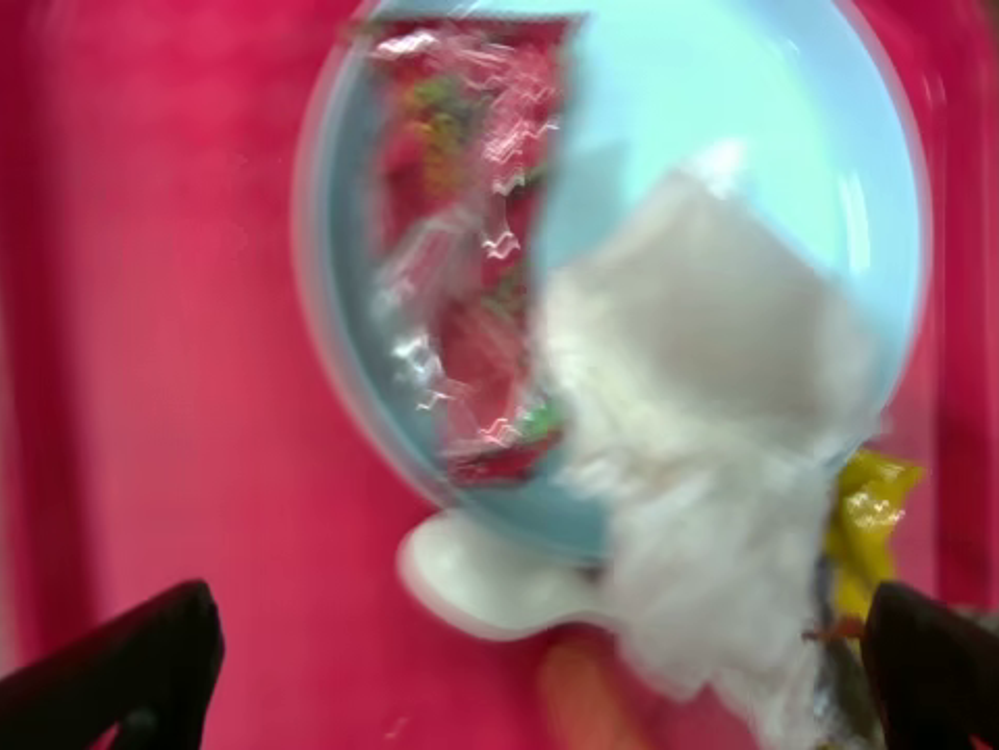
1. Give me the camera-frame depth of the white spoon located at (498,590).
About 19.3 cm
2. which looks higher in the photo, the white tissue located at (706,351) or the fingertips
The white tissue located at (706,351)
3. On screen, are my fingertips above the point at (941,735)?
Yes
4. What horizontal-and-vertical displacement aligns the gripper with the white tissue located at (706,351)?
3.8 cm right and 0.7 cm up
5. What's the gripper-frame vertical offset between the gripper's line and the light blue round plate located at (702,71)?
6.5 cm up
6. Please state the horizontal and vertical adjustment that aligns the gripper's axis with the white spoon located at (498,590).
1.3 cm left and 6.8 cm down
